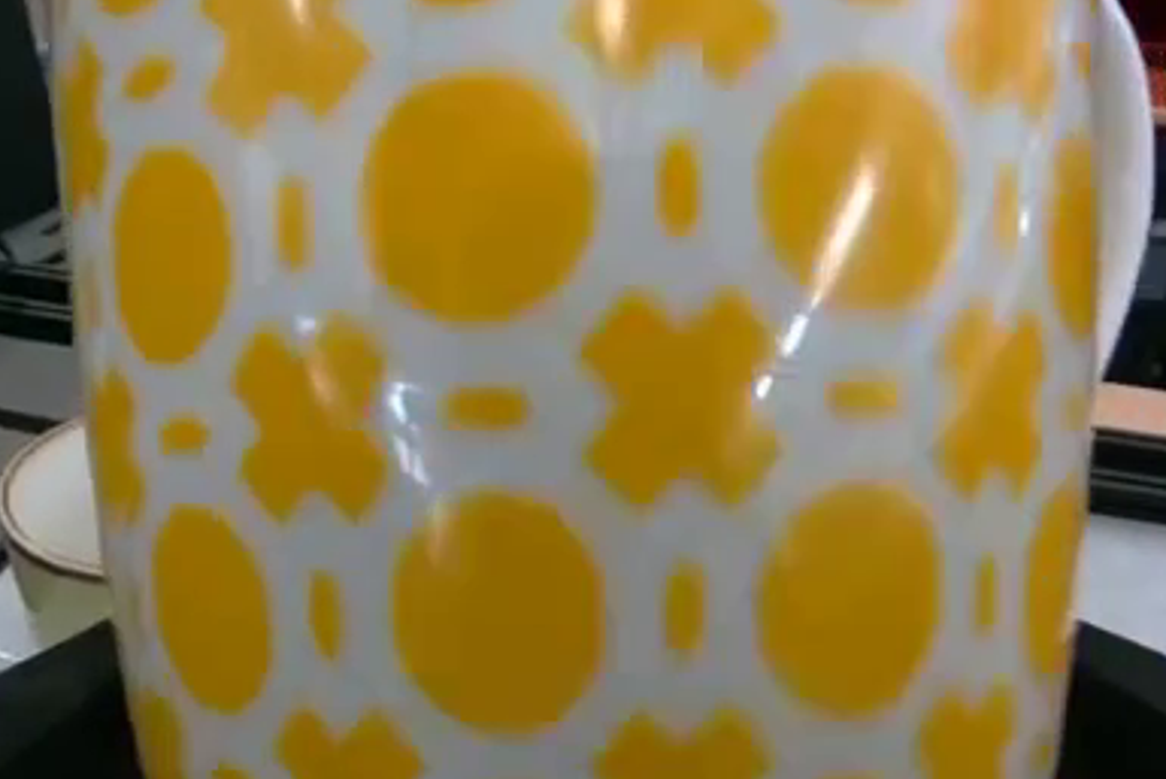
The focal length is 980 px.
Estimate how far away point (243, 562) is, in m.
0.060
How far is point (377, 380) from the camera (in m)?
0.056
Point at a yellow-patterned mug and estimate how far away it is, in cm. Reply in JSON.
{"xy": [598, 444], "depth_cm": 5.5}
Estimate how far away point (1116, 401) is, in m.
0.624
